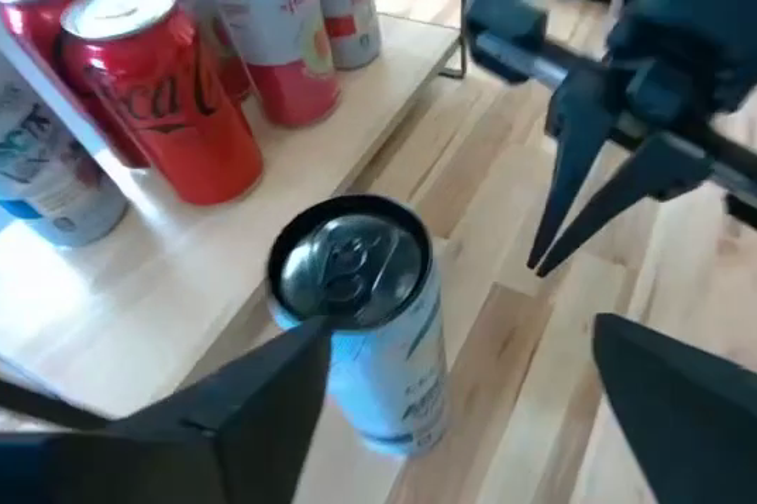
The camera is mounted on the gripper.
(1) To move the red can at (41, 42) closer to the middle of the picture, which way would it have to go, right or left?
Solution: right
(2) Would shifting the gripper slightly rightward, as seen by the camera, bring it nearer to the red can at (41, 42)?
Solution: no
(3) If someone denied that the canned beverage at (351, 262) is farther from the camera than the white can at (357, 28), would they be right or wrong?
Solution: right
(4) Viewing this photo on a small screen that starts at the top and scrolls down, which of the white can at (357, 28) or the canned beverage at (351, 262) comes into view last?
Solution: the canned beverage
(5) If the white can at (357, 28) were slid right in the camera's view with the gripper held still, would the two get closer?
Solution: yes
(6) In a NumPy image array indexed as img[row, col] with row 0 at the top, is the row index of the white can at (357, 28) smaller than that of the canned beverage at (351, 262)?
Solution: yes
